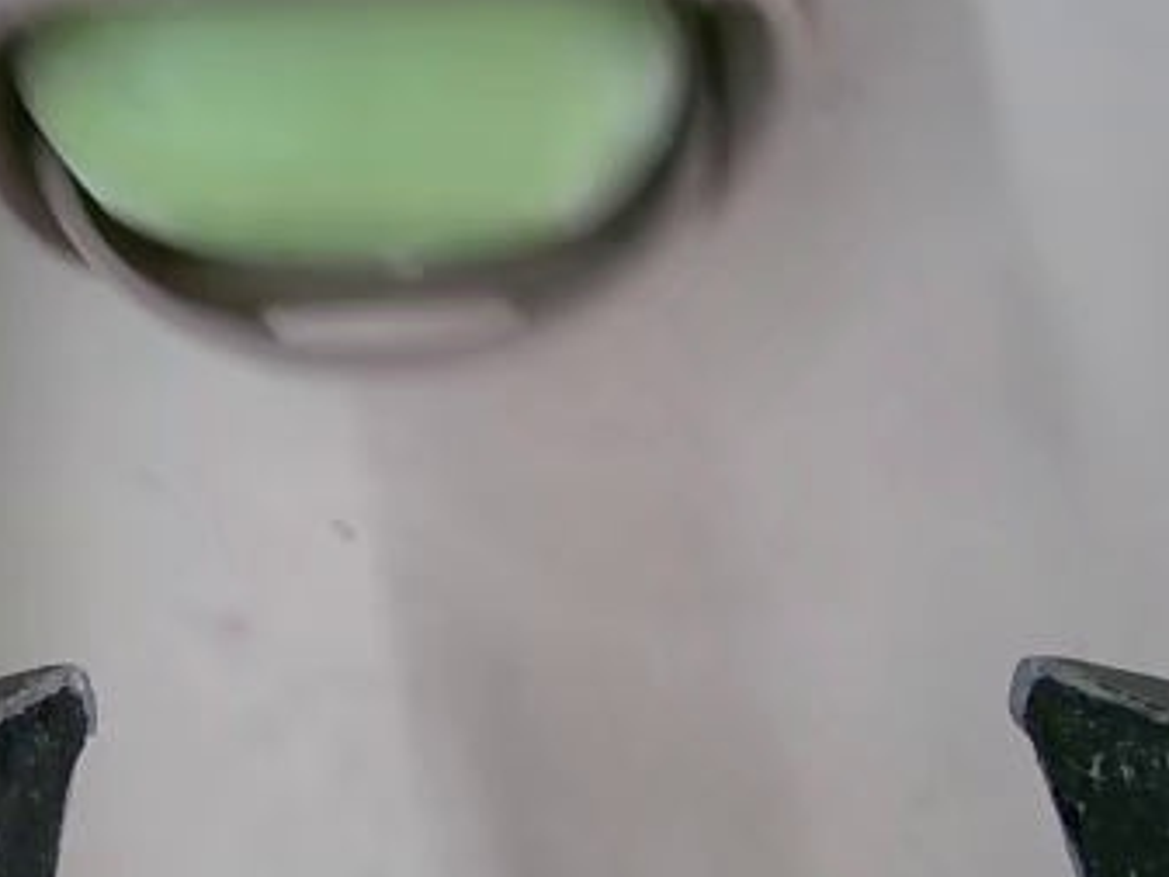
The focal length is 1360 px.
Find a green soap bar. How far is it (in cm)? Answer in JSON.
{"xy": [397, 126], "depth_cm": 9.4}
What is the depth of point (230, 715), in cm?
14.3
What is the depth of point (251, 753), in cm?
14.3
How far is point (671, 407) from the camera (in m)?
0.151
